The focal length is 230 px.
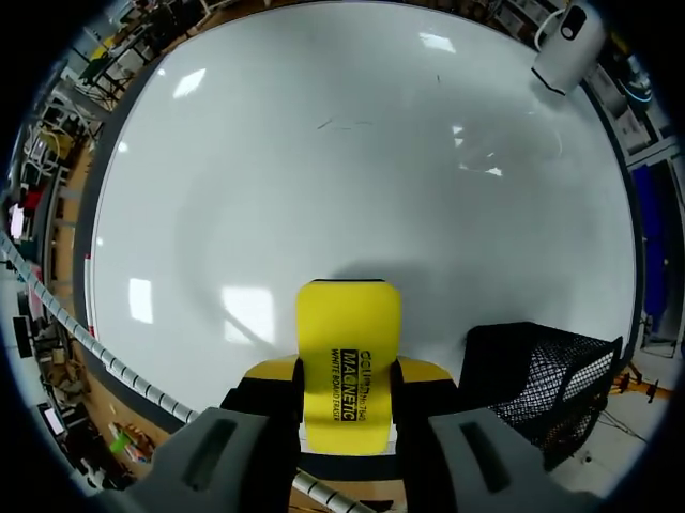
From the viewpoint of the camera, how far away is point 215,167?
155 mm

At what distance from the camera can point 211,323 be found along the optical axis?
14.7 centimetres

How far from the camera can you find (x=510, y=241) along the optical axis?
146 mm

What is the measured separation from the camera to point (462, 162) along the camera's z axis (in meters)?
0.150

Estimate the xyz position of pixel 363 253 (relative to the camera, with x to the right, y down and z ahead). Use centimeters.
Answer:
(1.0, -0.5, 14.8)

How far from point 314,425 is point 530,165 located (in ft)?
0.886

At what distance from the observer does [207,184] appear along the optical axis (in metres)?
0.154

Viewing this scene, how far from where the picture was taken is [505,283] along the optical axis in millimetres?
144

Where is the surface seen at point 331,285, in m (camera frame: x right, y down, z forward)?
(-0.007, 0.011, 0.100)

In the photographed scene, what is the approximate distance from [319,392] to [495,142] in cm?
23.3

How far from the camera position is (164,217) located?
154mm

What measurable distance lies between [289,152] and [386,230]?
0.095 metres

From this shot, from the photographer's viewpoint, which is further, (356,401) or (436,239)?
(436,239)

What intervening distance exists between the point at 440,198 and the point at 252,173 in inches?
5.61

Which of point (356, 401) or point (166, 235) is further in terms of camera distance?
point (166, 235)

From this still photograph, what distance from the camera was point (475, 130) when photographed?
0.499 feet

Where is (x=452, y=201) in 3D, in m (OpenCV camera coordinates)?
(0.076, -0.044, 0.149)

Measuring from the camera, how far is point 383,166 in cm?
15.2

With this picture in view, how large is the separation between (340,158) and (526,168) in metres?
0.173

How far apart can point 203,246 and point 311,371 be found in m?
0.127

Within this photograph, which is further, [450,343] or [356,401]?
[450,343]
